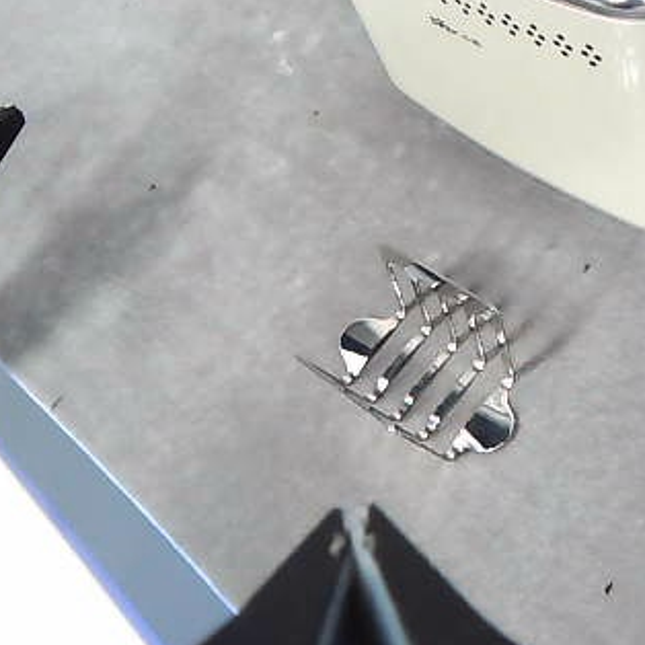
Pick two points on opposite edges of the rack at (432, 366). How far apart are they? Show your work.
Physical size ≈ 8.3 cm
Edges: (389, 424), (477, 298)
Size in the image = √((477 − 389)² + (424 − 298)²) = 154 px
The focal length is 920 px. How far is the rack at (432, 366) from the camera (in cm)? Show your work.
Depth = focal length × physical size ÷ size in the image = 920 × 8.3 ÷ 154 = 49.6 cm
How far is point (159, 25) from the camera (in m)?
0.68
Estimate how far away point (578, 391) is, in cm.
45.7
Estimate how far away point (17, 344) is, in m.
0.60
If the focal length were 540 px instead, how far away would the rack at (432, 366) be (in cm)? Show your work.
Depth = focal length × physical size ÷ size in the image = 540 × 8.3 ÷ 154 = 29.1 cm
